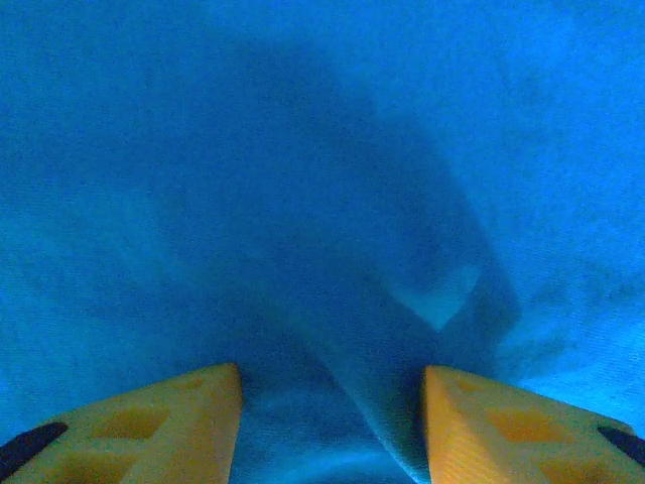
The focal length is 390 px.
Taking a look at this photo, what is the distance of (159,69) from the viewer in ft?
0.255

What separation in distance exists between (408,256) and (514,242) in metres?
0.023

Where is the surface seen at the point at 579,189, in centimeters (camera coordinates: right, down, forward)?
(5.4, -1.1, 8.1)

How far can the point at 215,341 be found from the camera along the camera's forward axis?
0.291 ft

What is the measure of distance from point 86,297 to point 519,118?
101mm

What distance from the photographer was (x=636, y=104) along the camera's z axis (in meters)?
0.078

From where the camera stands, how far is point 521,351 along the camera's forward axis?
8.7 centimetres

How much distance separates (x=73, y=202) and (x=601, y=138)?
0.112m

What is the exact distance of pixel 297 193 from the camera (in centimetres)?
8.3

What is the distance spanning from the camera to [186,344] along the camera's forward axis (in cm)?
8.9

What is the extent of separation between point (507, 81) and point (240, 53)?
0.177 feet

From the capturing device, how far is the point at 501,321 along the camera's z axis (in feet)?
0.282

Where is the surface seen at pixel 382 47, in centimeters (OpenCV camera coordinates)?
(1.2, -3.9, 7.8)

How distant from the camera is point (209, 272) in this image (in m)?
0.086

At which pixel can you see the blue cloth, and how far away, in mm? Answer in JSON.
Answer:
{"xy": [303, 202], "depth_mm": 83}
